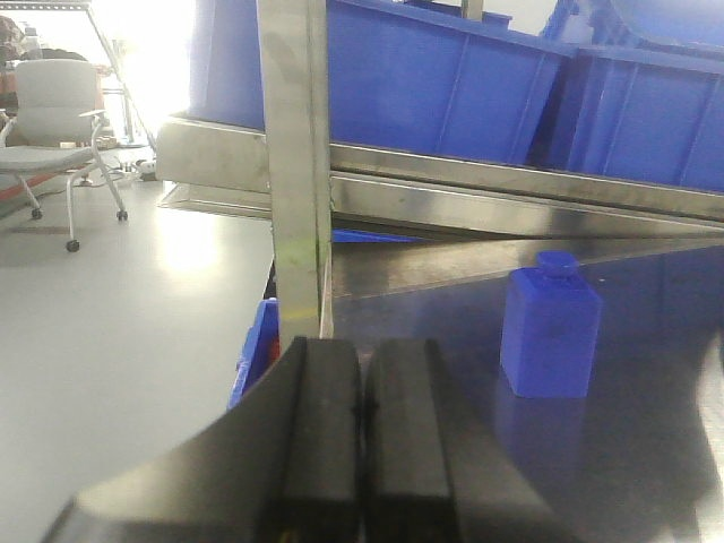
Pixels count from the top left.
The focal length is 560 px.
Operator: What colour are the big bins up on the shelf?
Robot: The big bins are blue.
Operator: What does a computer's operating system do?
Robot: It manages the computer's hardware and lets other programs run on it.
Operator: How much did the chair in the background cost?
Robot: I can't tell the chair's price from a photo.
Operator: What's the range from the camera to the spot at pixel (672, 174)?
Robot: 26.9 inches
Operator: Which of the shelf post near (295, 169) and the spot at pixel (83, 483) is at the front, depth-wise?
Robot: the shelf post near (295, 169)
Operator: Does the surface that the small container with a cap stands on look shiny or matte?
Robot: It looks shiny, with a visible reflection of the container in it.
